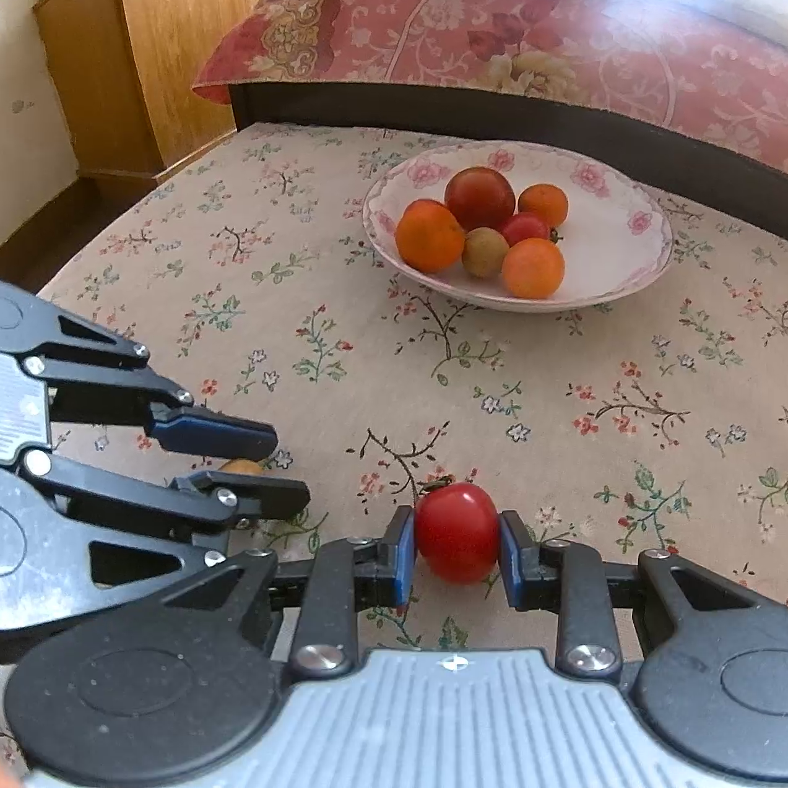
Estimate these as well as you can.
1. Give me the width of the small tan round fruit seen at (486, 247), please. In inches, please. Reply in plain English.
Somewhere near 0.9 inches.
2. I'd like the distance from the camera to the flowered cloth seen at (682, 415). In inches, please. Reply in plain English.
Somewhere near 8.1 inches.
